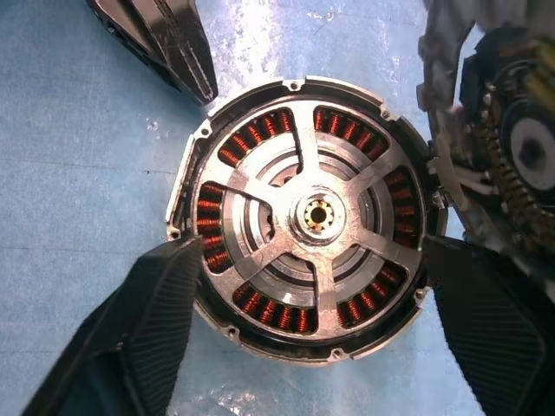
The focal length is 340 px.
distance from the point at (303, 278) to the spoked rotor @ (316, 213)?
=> My estimate is 2.4 centimetres.
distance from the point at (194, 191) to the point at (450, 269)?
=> My estimate is 7.7 centimetres.
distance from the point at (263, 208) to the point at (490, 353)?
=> My estimate is 7.4 centimetres.
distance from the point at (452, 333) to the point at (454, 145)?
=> My estimate is 5.0 centimetres.
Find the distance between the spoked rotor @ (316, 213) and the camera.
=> Approximately 11.6 centimetres.
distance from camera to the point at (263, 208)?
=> About 11.7 centimetres.
